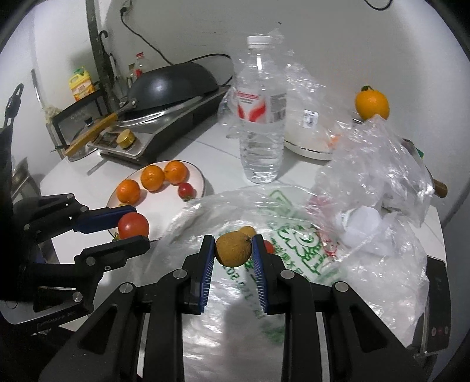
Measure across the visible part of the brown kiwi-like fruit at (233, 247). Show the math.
Real size ≈ 2.4 cm
Opposite edges: (233, 231), (233, 267)
Size in pixels = 267 - 231 = 36 px
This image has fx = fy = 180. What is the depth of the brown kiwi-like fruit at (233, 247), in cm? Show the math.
Depth = focal length * real size / size in pixels = 180 * 2.4 / 36 = 12.0 cm
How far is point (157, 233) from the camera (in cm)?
23.9
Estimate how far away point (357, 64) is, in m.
0.310
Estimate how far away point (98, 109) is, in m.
0.891
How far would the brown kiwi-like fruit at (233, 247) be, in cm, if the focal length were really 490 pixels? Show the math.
Depth = focal length * real size / size in pixels = 490 * 2.4 / 36 = 32.7 cm
